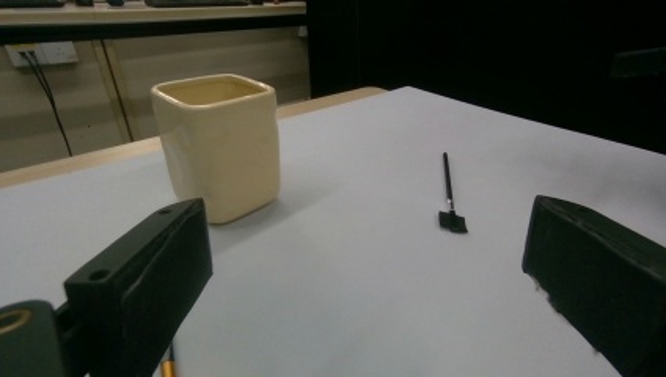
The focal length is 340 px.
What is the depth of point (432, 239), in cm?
29.7
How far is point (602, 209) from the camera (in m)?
0.343
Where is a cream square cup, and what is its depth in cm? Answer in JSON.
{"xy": [217, 143], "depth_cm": 25.8}
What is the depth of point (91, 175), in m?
0.370
